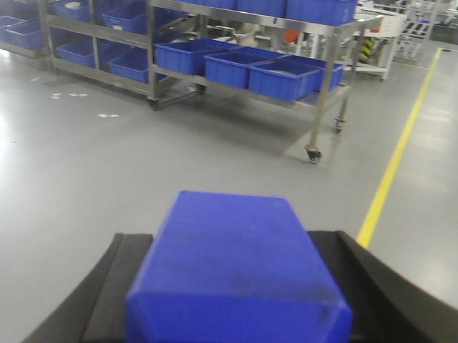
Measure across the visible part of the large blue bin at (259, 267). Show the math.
Physical size ≈ 4.2 cm
Edge pixels: (141, 267), (326, 267)
Size in pixels = 326 − 141 = 185 px
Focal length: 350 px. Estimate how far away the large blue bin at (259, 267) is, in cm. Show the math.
Distance from the camera = focal length × physical size ÷ size in pixels = 350 × 4.2 ÷ 185 = 7.9 cm
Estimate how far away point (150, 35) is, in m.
2.721
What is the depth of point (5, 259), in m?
1.419
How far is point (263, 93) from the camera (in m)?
2.335
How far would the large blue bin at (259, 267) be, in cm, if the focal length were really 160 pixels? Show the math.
Distance from the camera = focal length × physical size ÷ size in pixels = 160 × 4.2 ÷ 185 = 3.6 cm
